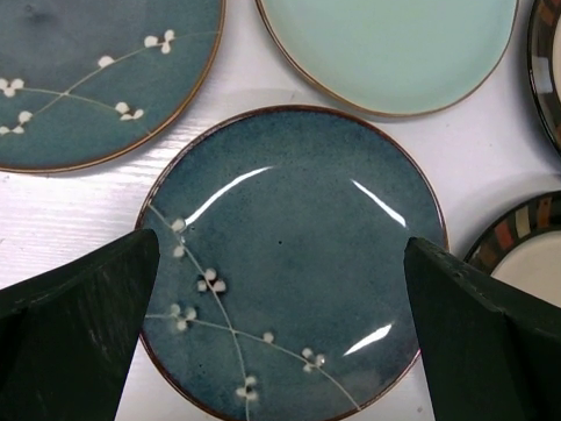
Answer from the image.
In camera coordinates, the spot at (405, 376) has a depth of 340 mm.
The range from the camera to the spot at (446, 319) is 107 mm.
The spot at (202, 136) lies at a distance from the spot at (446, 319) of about 202 mm.
